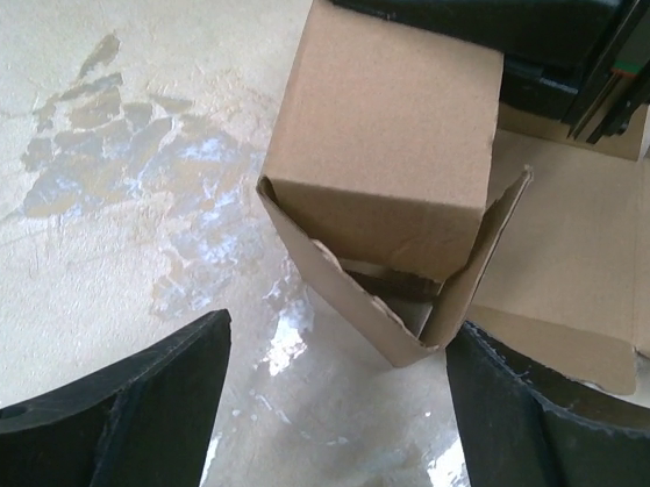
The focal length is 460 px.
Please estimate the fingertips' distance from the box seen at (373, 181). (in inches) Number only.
2.2
